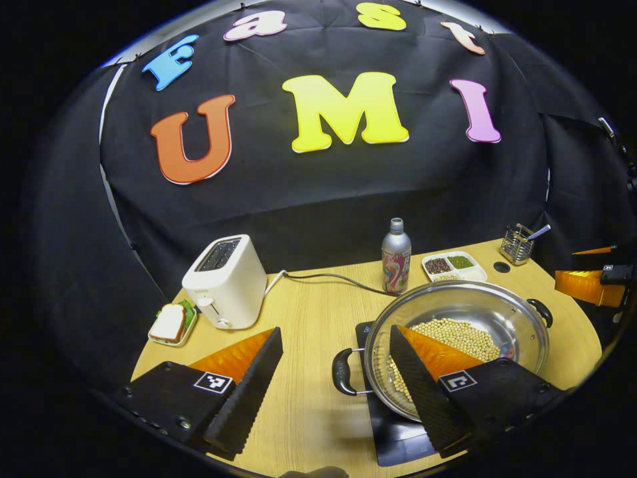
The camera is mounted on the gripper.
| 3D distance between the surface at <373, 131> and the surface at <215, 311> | 63.1cm |
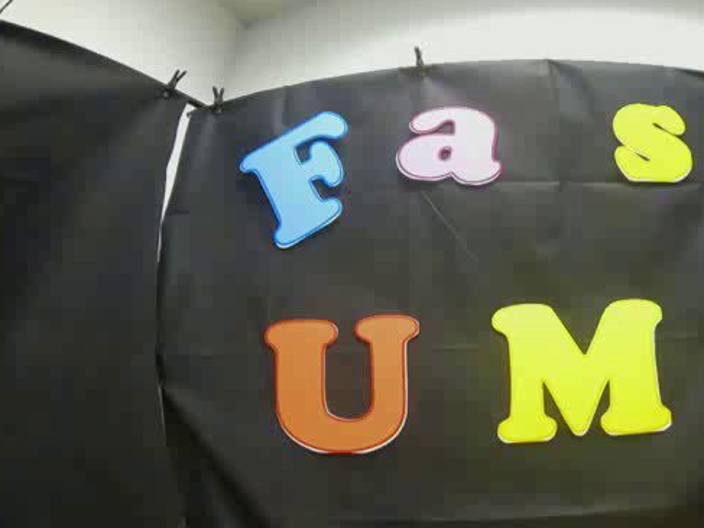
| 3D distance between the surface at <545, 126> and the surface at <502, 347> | 55.8cm |
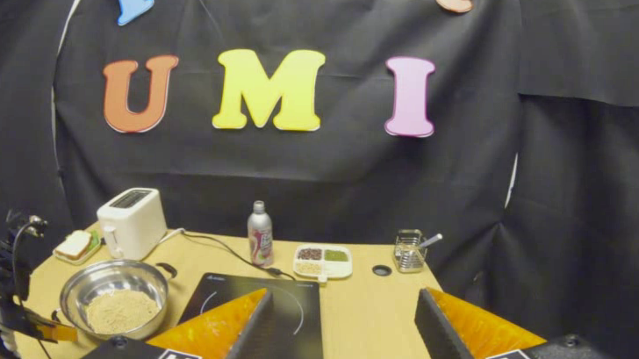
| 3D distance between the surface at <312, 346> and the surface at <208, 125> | 77.9cm |
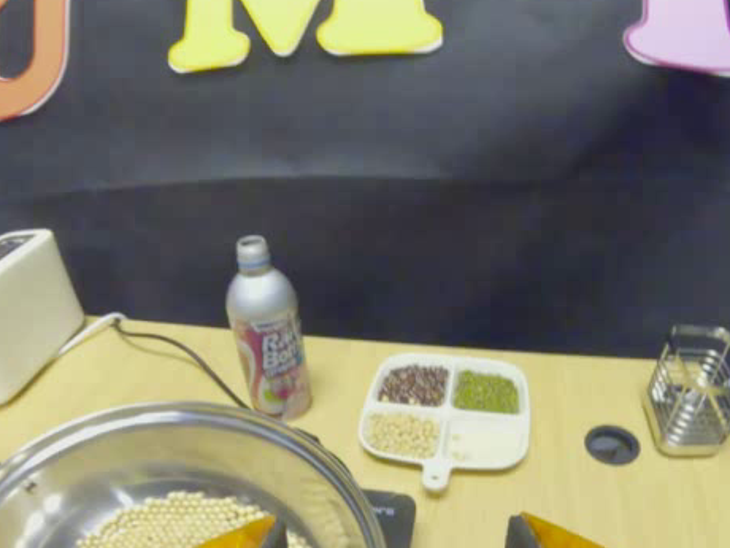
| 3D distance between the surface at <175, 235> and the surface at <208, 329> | 17.0cm |
